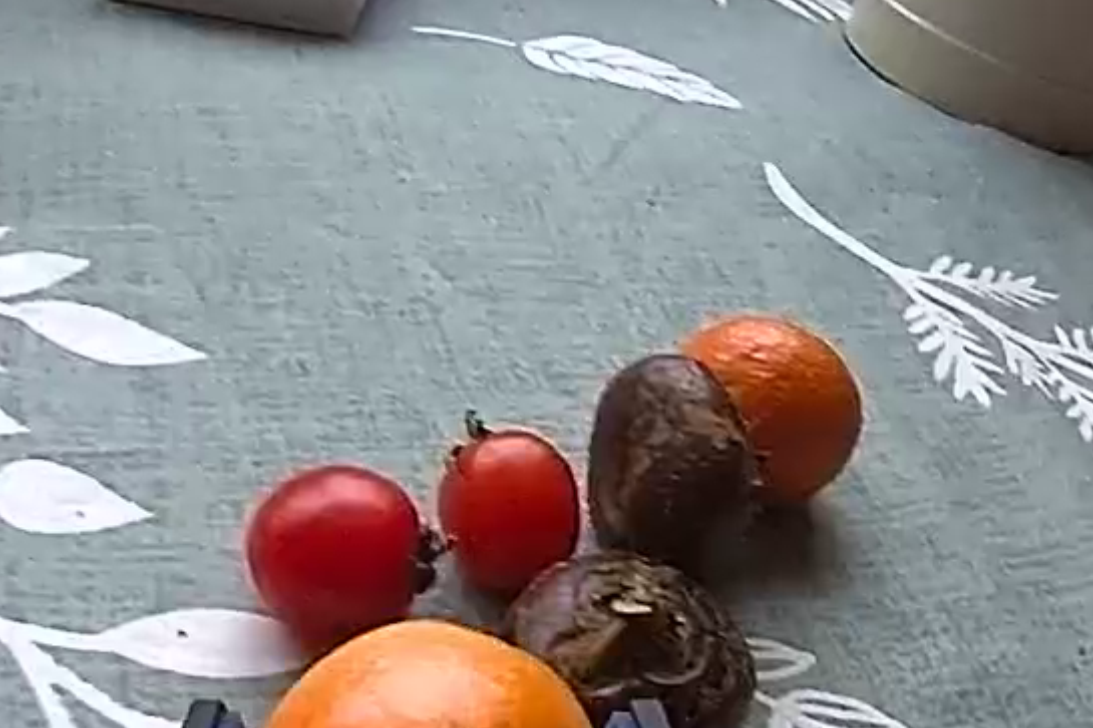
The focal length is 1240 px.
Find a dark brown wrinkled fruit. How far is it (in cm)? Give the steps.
Location: (624, 632)
Edge pixels: (531, 580), (743, 711)
Apparent span = √((743 − 531)² + (711 − 580)²) = 249 px
Actual span ≈ 4.0 cm
Distance = focal length × actual span ÷ apparent span = 1240 × 4.0 ÷ 249 = 19.9 cm
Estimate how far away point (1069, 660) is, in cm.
22.6
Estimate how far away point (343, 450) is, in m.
0.245
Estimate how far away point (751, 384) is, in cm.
22.9
